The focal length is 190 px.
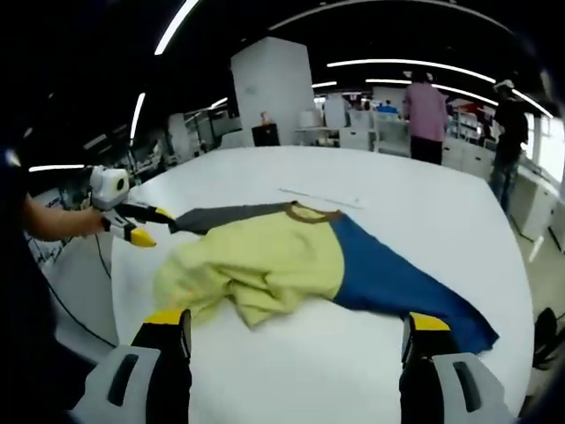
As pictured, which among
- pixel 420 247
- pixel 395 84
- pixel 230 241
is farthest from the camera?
pixel 395 84

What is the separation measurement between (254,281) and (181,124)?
19.033 ft

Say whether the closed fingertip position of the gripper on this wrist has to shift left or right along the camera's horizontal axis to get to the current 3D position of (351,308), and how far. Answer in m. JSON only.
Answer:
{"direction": "right", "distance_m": 0.065}

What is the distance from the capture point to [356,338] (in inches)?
7.24

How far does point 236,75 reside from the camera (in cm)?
246.5

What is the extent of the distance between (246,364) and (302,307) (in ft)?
0.342

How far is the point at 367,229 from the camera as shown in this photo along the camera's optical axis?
353mm

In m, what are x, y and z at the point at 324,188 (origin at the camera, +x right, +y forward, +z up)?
(0.093, 0.537, 0.116)

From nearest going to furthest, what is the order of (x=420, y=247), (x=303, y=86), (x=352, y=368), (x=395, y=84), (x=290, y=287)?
(x=352, y=368)
(x=290, y=287)
(x=420, y=247)
(x=303, y=86)
(x=395, y=84)

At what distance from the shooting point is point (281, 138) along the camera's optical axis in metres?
2.724

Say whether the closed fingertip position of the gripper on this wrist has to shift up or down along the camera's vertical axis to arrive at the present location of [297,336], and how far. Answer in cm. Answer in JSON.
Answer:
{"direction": "down", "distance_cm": 7.5}

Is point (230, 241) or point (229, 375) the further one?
point (230, 241)

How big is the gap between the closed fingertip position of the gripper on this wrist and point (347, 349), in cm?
10.8

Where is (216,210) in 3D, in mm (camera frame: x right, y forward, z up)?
(-221, 512, 51)

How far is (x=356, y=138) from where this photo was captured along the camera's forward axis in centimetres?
205.3

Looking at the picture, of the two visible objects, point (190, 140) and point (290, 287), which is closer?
point (290, 287)

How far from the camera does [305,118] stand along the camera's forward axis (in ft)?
7.780

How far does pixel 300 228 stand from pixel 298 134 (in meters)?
2.943

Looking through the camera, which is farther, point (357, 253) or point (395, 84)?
point (395, 84)

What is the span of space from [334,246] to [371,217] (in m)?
0.128

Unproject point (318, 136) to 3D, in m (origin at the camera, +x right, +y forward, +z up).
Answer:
(0.437, 2.939, 1.581)

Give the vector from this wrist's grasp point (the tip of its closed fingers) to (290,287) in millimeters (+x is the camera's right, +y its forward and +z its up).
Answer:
(-15, 103, -20)

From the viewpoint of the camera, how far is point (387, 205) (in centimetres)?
41.8

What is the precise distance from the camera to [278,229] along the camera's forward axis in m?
0.386

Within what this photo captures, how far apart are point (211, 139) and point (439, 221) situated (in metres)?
5.712

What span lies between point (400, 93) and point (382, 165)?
230.66 inches

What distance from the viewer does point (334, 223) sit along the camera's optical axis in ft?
1.236
